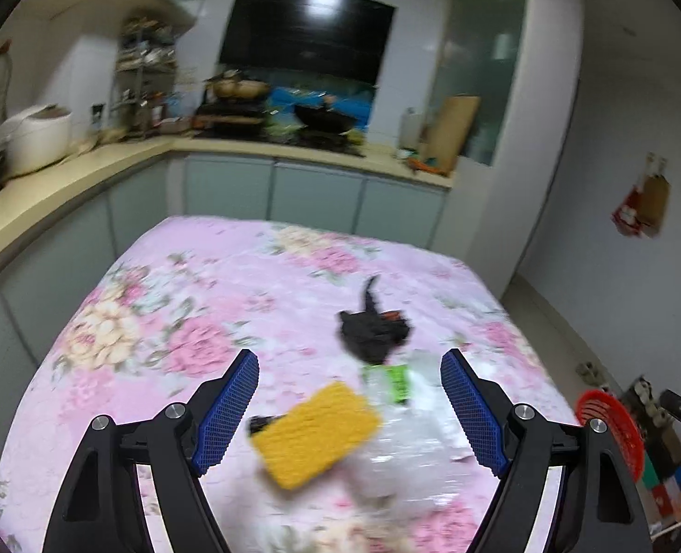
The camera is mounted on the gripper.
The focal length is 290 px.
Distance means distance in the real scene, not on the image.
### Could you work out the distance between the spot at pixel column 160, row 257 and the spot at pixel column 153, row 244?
43 mm

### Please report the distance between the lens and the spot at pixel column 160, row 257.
370 mm

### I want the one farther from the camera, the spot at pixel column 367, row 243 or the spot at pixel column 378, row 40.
The spot at pixel column 378, row 40

